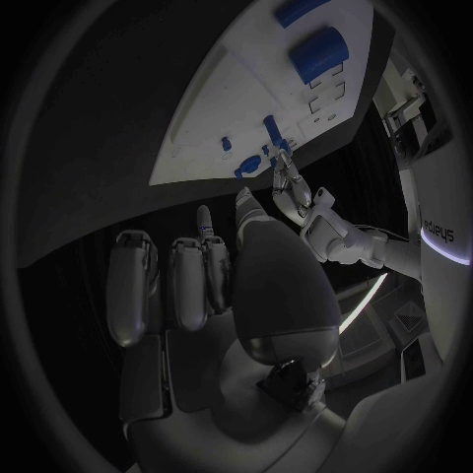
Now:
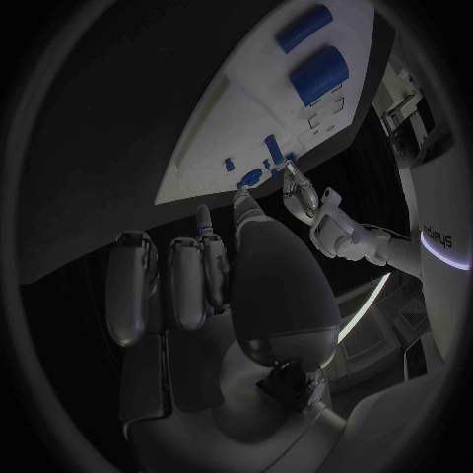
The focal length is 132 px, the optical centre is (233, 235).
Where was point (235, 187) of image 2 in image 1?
[232, 174]
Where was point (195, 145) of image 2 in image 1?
[191, 118]
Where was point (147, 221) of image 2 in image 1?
[142, 204]
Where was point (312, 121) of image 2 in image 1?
[313, 105]
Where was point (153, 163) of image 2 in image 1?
[148, 138]
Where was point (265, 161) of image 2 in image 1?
[264, 147]
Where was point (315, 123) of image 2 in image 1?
[316, 108]
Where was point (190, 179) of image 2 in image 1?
[186, 159]
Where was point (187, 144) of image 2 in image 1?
[183, 117]
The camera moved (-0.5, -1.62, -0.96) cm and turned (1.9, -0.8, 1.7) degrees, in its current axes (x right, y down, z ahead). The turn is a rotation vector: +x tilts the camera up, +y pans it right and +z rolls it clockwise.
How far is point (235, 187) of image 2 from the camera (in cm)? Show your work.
Match in image 1: (232, 174)
Lens distortion: too large to triangulate
Estimated depth: about 38.5 cm
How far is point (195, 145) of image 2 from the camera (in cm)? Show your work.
Match in image 1: (191, 118)
Lens distortion: too large to triangulate
Estimated depth: about 13.2 cm
